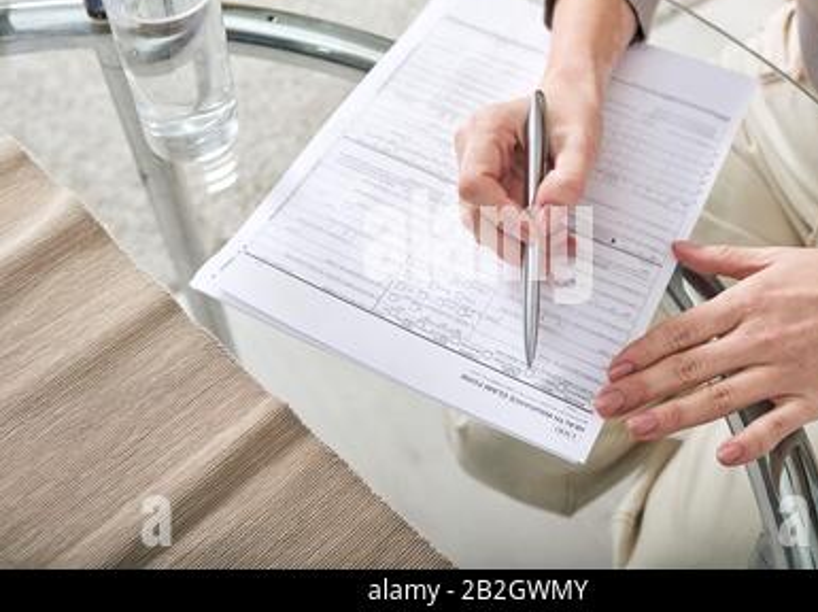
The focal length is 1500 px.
Compared with the silver pen at (534,245), the spot at (678,453) is farther from the lens by 12.1 centimeters.
From the viewpoint of this photo, the white paper form at (449,277) is 75.9 centimeters away.
Measured in 3D, the distance from the silver pen at (534,245) to the white paper form at (449,277) is 4.7 centimeters.
